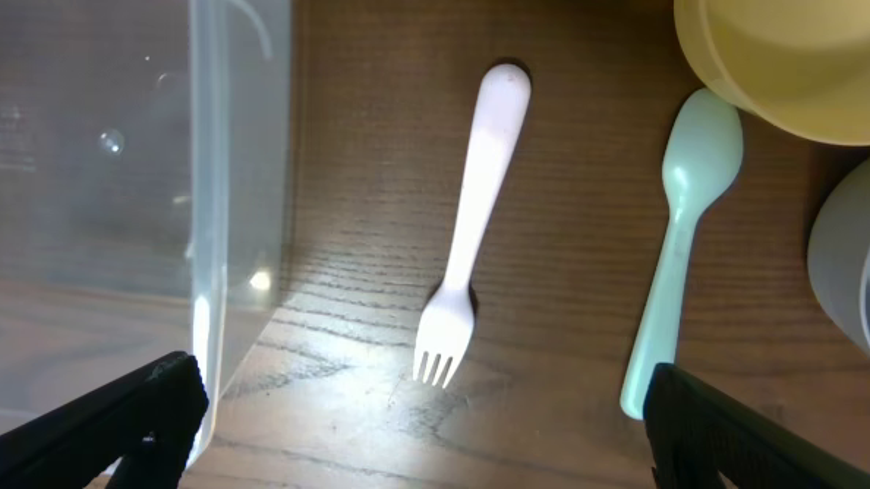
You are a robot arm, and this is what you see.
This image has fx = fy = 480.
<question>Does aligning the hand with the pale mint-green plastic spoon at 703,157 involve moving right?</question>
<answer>yes</answer>
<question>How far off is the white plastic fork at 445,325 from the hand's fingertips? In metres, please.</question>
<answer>Something like 0.133 m.</answer>
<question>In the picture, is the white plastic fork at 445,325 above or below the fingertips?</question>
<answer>The white plastic fork at 445,325 appears above the fingertips in the picture.</answer>
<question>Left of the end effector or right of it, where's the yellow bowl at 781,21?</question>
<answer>I'm going with right.</answer>
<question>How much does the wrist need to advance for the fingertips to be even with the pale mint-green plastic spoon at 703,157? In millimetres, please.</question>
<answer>Around 125 mm to go.</answer>
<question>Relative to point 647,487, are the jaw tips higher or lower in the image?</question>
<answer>In the image, the jaw tips appear higher than point 647,487.</answer>
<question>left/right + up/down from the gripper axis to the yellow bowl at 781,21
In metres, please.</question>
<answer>It's 0.151 m right and 0.066 m up in the gripper's frame.</answer>
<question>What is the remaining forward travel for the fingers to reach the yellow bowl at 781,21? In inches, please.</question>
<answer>5.6 in ahead.</answer>
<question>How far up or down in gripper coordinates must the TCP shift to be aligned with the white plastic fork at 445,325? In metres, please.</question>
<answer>It's 0.067 m down.</answer>
